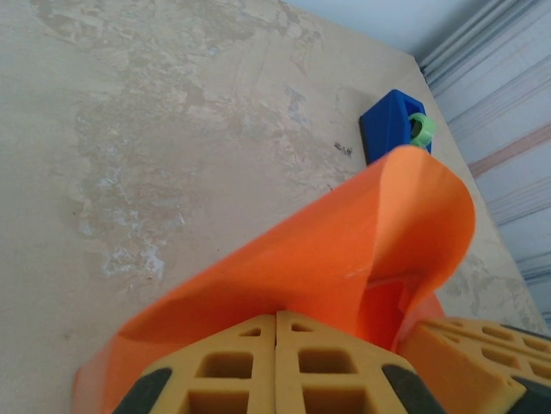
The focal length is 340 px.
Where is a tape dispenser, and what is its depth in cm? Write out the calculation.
Pixel: (387, 125)
Edge pixels: (360, 131), (429, 117)
Apparent size = sqrt((429 - 360)^2 + (131 - 117)^2) = 70 px
Actual size ≈ 8.8 cm
Distance = focal length * actual size / apparent size = 340 * 8.8 / 70 = 42.7 cm
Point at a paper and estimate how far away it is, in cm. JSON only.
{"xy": [344, 259], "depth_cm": 9.1}
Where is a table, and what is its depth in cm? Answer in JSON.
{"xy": [155, 129], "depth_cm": 29.9}
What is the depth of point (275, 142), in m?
0.37
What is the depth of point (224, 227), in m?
0.29
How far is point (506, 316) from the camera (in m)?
0.47
